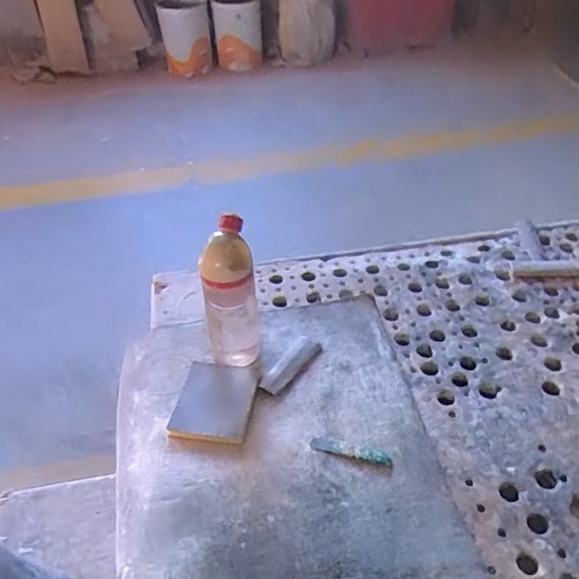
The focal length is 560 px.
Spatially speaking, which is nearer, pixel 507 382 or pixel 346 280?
pixel 507 382

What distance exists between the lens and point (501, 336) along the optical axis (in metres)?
0.83

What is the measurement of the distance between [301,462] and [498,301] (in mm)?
427

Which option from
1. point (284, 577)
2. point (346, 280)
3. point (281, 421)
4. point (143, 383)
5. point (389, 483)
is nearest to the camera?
point (284, 577)

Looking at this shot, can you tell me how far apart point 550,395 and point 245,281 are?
43.0 centimetres

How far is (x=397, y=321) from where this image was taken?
872mm

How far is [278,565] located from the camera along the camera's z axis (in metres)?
0.57

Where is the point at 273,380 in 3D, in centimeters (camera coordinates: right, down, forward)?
(-2.1, 13.0, 77.5)

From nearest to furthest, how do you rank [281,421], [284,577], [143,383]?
[284,577] → [281,421] → [143,383]

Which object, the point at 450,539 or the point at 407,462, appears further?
the point at 407,462

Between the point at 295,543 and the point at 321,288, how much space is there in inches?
18.49

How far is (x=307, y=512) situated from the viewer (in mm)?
615

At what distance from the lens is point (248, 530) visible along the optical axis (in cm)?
60.3

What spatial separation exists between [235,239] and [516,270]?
1.668ft

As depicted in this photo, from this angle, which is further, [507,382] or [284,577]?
[507,382]

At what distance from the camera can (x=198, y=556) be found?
1.901 ft

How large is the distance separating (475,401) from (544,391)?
0.09 meters

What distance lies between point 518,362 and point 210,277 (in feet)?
1.46

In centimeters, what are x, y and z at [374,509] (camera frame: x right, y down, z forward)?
(9.9, 25.4, 61.3)

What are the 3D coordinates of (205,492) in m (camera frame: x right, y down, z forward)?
(-0.102, 0.246, 0.647)

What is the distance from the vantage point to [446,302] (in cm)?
90.2

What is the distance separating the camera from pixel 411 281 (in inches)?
37.48

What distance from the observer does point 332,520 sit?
604 millimetres
